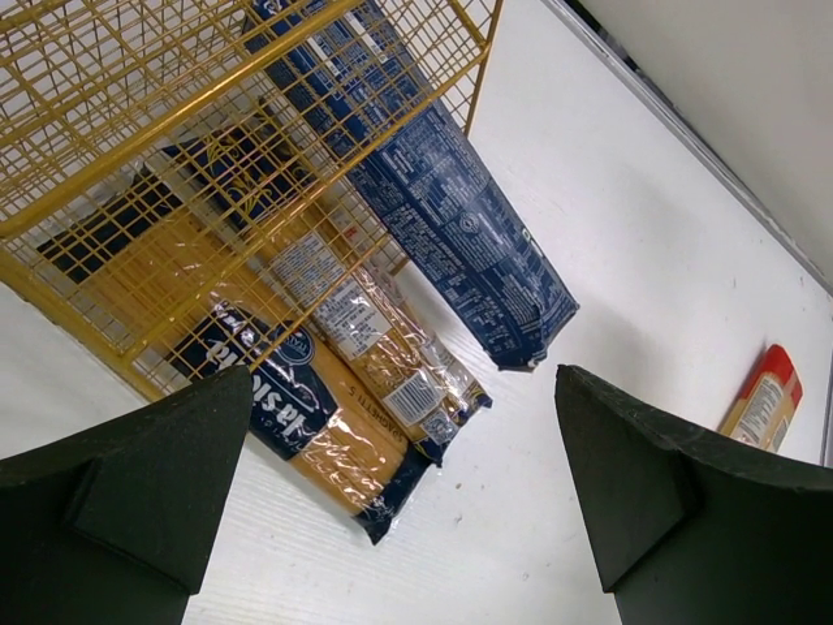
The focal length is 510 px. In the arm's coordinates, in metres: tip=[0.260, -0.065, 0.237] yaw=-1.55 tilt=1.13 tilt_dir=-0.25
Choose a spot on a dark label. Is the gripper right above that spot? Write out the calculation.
Dark label: at (293, 406)
Going straight down, the gripper lands at: (246, 392)
Error right in the picture: about 0.024 m
Error up in the picture: about -0.010 m
Picture right, in the arm's axes = (cos(yaw), sin(yaw)) = (cos(-1.55), sin(-1.55)) = (0.021, -1.000)
Picture up, in the arm's axes = (-sin(yaw), cos(yaw)) = (1.000, 0.021)
Move = error right * picture right + error up * picture up = 0.024 * (0.021, -1.000) + (-0.010) * (1.000, 0.021) = (-0.009, -0.024) m
New position = tip + move = (0.260, -0.065) + (-0.009, -0.024) = (0.251, -0.089) m
Length of the move = sqrt((-0.009)^2 + (-0.024)^2) = 0.026 m
Lined up (within 0.02 m)? 0.026 >= 0.02, so no
